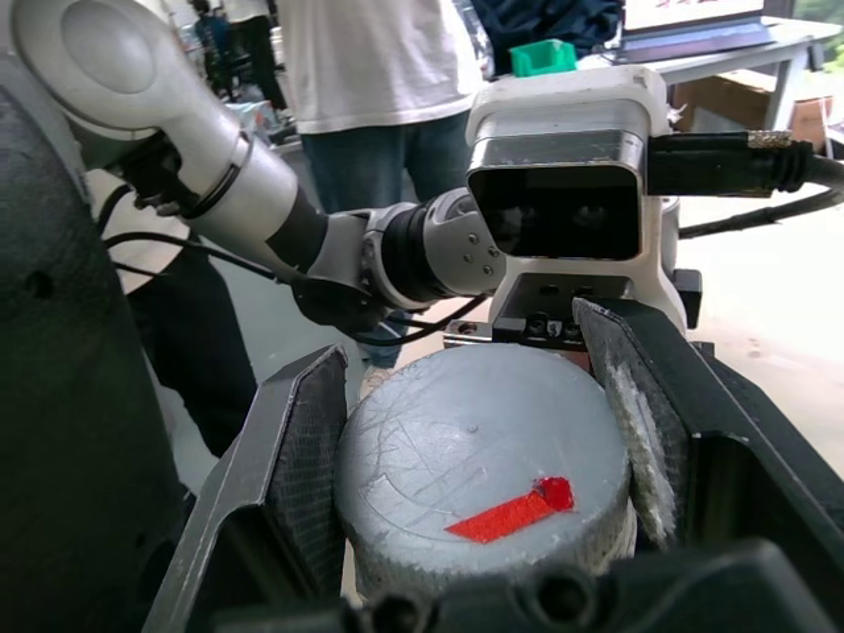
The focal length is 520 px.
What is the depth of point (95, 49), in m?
0.218
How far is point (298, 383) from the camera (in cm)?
8.3
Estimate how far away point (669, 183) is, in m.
0.134
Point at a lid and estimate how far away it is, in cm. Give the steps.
Position in the image: (482, 454)
Edge pixels: (335, 486), (624, 446)
Size in pixels = √((624 - 335)² + (486 - 446)²) = 292 px
Physical size ≈ 4.4 cm
Depth = focal length · physical size / size in pixels = 520 · 4.4 / 292 = 7.8 cm
